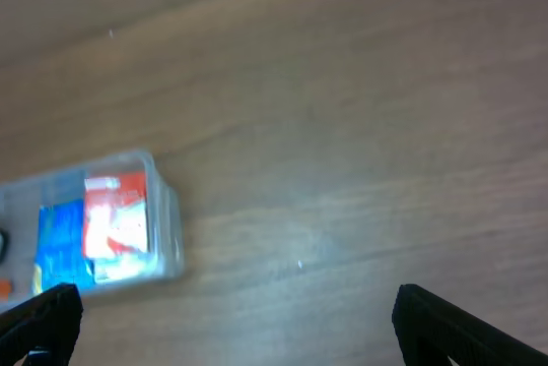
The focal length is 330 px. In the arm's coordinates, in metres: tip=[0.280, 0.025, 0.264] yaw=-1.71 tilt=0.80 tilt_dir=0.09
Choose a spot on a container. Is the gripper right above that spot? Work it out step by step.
Container: pixel (4, 207)
Going straight down, the gripper lands at: (291, 300)
Error right in the image ≈ -0.353 m
Error up in the image ≈ 0.105 m
Image right, in the arm's axes = (cos(yaw), sin(yaw)) = (cos(-1.71), sin(-1.71)) = (-0.139, -0.990)
Image up, in the arm's axes = (-sin(yaw), cos(yaw)) = (0.990, -0.139)
Move = error right × image right + error up × image up = -0.353 × (-0.139, -0.990) + 0.105 × (0.990, -0.139) = (0.153, 0.335) m
Target = tip + move = (0.280, 0.025) + (0.153, 0.335) = (0.433, 0.360) m
Distance to move = √(0.153² + 0.335²) = 0.368 m
Lined up (within 0.02 m)? 0.368 ≥ 0.02, so no
